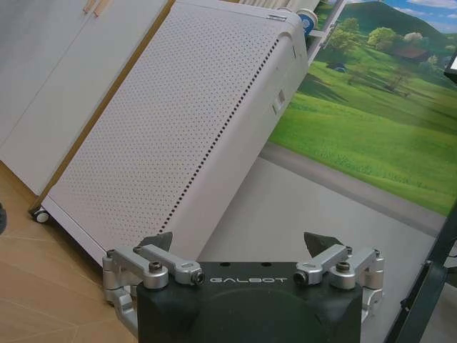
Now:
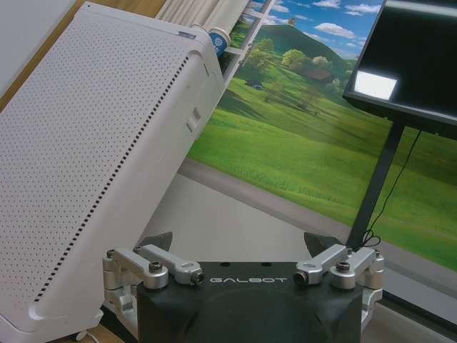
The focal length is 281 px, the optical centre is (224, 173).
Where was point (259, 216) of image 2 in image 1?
[340, 200]
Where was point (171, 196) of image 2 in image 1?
[250, 177]
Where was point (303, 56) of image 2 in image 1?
[393, 34]
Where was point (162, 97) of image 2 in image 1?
[253, 79]
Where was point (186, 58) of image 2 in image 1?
[276, 41]
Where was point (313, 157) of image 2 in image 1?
[401, 141]
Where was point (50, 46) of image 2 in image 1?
[150, 38]
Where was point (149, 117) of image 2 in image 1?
[241, 98]
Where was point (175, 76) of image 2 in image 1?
[266, 59]
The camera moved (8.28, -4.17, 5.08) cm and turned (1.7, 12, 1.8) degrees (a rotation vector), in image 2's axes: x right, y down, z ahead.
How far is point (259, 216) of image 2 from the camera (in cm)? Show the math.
Same point in image 1: (340, 200)
Lens distortion: small
Without the rotation = (340, 200) rotated by (-1.7, -12, -1.8) degrees = (277, 204)
Disparity in x = 277 - 259 = 18 px
Pixels from centre = 277 - 224 = 53 px
Depth = (focal length * move right - pixels from centre * move ahead) / disparity = (281 * 8.28 - 53 * 5.08) / 18 = (2326.68 - 269.24) / 18 = 2057.44 / 18 = 114.3 cm
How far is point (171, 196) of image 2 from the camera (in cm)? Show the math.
Same point in image 1: (250, 177)
Lens distortion: small
Without the rotation = (250, 177) rotated by (-1.7, -12, -1.8) degrees = (191, 186)
Disparity in x = 191 - 171 = 20 px
Pixels from centre = 191 - 224 = -33 px
Depth = (focal length * move right - pixels from centre * move ahead) / disparity = (281 * 8.28 - (-33) * 5.08) / 20 = (2326.68 - (-167.64)) / 20 = 2494.32 / 20 = 124.7 cm
